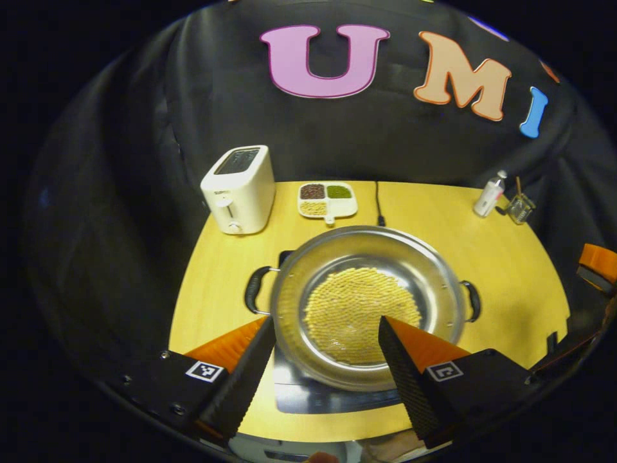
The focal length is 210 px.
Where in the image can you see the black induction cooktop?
(326, 395)

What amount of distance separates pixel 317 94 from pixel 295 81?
0.233 ft

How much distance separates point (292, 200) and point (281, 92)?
34.7 centimetres

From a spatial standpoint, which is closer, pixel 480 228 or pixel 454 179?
pixel 480 228

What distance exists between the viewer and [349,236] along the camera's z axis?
0.336m

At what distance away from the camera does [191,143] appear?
0.511m

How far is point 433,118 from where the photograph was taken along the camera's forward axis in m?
0.427

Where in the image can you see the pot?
[368, 305]

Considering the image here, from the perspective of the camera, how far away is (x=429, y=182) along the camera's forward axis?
0.602 metres

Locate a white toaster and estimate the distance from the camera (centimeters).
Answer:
[238, 188], 38.0 centimeters

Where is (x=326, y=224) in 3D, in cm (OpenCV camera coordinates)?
(4.2, -2.0, 49.2)

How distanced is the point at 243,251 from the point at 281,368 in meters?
0.291

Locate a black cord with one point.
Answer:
[378,204]

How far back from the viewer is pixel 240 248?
1.491 ft

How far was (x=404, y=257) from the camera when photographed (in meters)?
0.326

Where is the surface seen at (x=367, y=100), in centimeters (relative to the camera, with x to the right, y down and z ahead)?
(14.4, -39.1, 41.9)

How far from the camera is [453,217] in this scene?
1.607 feet

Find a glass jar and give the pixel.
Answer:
(520, 207)

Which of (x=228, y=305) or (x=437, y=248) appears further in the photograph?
(x=437, y=248)

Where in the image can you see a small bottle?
[489,193]

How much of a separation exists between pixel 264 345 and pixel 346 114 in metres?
0.571

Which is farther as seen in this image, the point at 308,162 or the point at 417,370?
the point at 308,162

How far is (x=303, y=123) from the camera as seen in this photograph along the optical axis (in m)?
0.486
